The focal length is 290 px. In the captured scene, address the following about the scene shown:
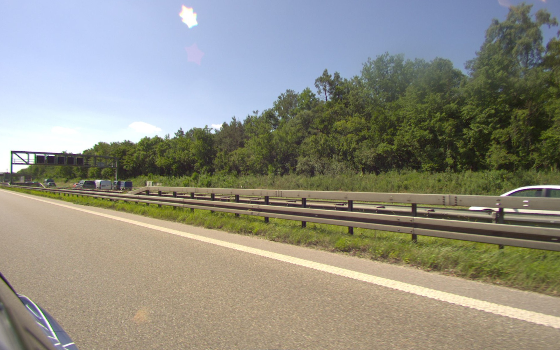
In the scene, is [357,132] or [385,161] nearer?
[385,161]

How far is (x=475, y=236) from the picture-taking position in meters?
4.53

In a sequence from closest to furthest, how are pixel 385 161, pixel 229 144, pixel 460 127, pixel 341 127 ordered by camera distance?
1. pixel 460 127
2. pixel 385 161
3. pixel 341 127
4. pixel 229 144

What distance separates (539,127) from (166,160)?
2336 inches

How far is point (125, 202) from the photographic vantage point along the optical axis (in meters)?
15.3

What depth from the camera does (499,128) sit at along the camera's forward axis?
94.1ft

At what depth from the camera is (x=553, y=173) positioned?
22.3 meters

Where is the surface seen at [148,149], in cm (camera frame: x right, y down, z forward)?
(-3267, -619, 7446)

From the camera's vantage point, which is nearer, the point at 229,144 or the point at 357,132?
the point at 357,132

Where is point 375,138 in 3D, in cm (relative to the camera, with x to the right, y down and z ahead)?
(1214, -422, 3525)

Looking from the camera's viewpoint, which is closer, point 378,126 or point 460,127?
point 460,127

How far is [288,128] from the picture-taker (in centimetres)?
5005

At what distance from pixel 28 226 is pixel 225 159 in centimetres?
4492

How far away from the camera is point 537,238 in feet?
13.5

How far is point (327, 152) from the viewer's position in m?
39.7

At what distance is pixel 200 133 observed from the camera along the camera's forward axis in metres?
57.6

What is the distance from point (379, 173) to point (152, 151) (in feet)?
188

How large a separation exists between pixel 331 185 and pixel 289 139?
1284 cm

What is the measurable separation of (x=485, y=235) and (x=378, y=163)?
3045cm

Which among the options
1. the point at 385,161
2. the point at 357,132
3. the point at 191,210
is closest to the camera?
the point at 191,210

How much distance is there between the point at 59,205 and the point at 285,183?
25.4m

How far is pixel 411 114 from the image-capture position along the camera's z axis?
105ft

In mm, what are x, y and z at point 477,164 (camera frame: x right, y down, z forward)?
(19463, -895, 28014)
